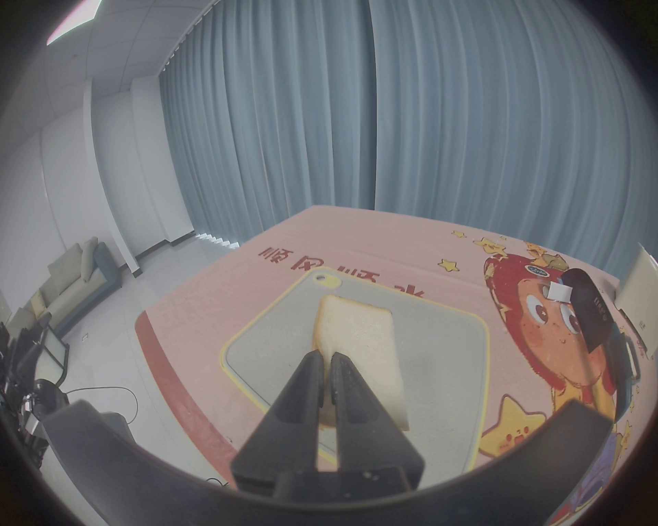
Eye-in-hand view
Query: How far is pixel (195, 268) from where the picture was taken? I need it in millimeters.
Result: Approximately 1813 mm.
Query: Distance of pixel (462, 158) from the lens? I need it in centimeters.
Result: Approximately 62.4 cm.
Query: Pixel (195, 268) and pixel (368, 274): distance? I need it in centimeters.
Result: Approximately 226.5 cm.
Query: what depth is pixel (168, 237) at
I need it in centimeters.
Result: Approximately 235.5 cm.
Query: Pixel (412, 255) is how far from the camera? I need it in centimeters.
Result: Approximately 30.1 cm.
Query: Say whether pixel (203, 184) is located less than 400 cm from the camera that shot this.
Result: Yes.
